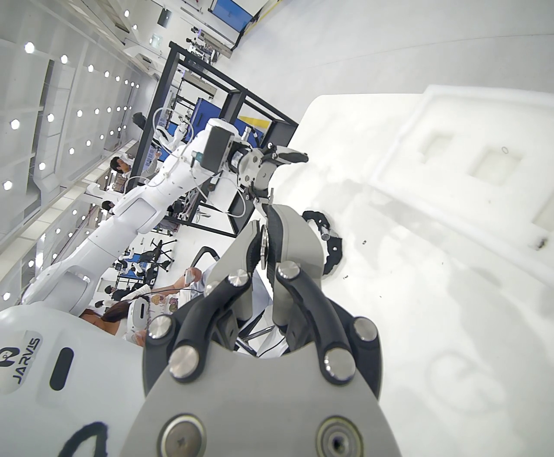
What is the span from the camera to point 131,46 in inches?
196.01

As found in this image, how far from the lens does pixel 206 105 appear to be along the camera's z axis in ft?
6.43

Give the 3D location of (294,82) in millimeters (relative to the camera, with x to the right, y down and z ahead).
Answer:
(260, -1459, 2152)

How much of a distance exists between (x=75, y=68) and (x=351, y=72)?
5534mm

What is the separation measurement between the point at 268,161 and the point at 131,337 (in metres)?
0.89

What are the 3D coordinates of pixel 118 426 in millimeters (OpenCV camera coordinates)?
(-238, 327, 285)

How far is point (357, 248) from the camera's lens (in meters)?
0.43

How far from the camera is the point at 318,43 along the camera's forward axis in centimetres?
197.1

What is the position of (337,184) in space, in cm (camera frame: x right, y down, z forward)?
(17.2, -8.8, 52.1)

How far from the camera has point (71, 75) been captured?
380.7 centimetres

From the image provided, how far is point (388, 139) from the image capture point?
17.06 inches

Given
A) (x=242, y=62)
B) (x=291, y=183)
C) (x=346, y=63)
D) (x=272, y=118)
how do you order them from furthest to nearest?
(x=242, y=62) > (x=346, y=63) > (x=272, y=118) > (x=291, y=183)

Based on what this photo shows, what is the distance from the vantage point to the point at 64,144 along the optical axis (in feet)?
14.38

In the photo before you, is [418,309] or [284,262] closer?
[284,262]

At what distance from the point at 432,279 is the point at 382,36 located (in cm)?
174.9

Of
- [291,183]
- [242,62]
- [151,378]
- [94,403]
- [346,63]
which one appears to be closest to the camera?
[151,378]

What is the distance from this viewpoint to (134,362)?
38.9 centimetres

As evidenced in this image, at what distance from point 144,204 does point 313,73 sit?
2062 millimetres

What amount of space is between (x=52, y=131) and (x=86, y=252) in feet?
18.58

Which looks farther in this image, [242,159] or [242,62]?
[242,62]

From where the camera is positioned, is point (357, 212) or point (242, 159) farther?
point (357, 212)

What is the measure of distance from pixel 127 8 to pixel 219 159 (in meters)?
7.04

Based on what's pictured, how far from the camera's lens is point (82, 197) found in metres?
5.08
